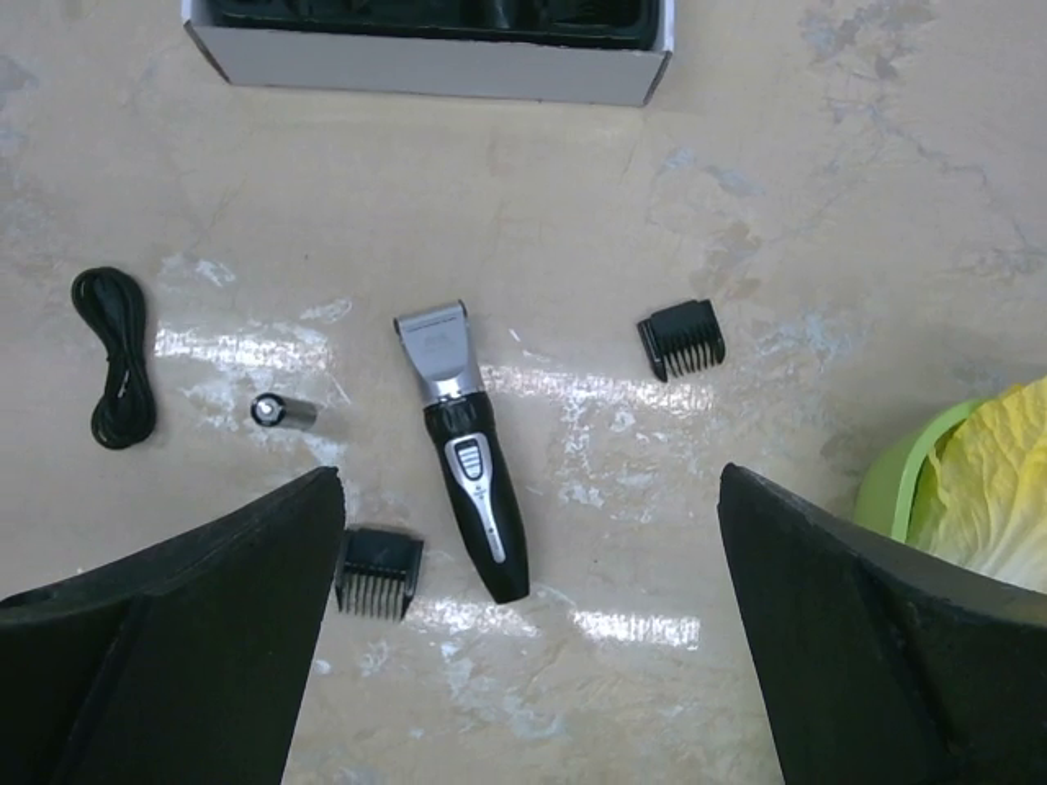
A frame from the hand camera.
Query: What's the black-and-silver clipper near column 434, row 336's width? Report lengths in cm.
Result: roughly 3.5 cm
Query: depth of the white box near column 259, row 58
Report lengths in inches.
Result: roughly 14.9 in
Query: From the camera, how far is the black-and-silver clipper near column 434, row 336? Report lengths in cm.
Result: roughly 37.9 cm
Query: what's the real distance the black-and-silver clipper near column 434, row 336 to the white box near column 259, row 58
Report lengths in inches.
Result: roughly 7.7 in
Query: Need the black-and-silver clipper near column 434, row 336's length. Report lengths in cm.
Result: roughly 17.8 cm
